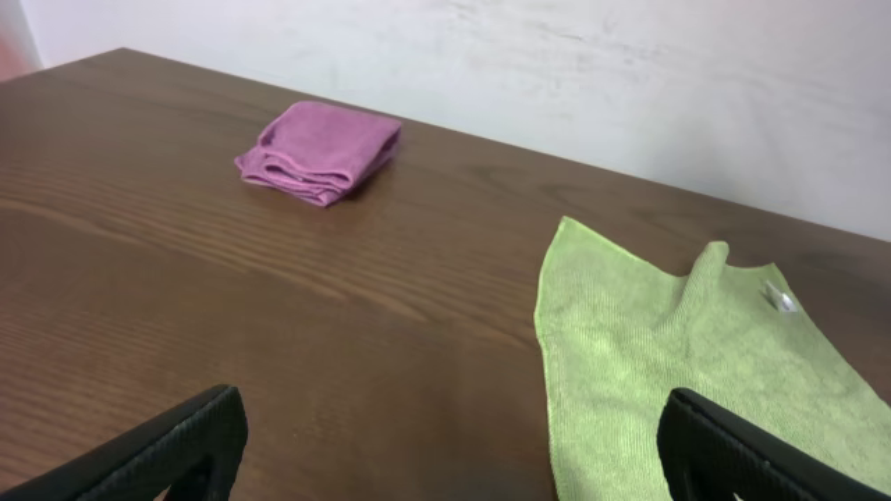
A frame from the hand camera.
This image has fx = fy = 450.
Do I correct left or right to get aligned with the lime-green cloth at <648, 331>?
Right
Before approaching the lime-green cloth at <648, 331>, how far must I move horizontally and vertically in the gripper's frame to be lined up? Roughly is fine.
Right: 0.16 m, then down: 0.15 m
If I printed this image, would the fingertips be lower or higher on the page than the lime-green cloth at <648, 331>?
Lower
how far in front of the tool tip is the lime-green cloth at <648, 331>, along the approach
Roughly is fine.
Around 0.23 m
